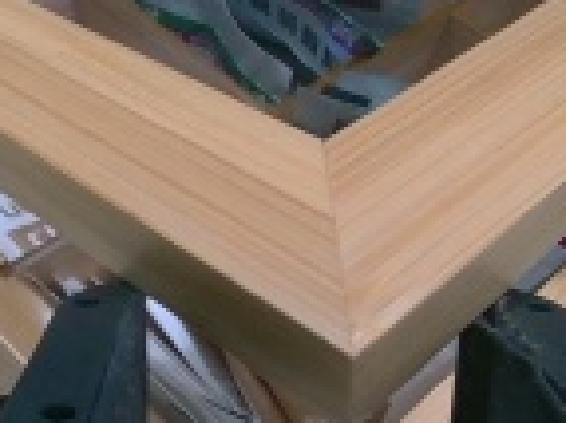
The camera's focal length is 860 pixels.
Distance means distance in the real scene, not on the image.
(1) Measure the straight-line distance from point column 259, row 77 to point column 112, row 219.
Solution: About 10.7 cm apart.
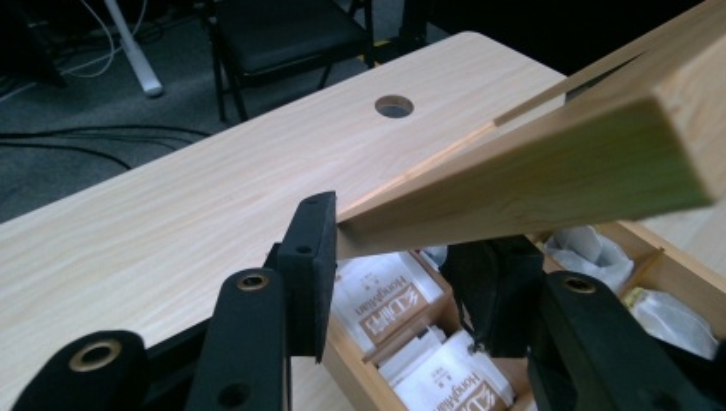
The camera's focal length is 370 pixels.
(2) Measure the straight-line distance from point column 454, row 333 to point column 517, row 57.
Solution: About 47.7 cm apart.
